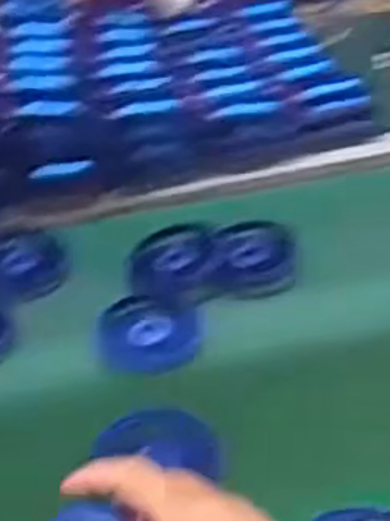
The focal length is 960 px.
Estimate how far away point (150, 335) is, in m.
0.78
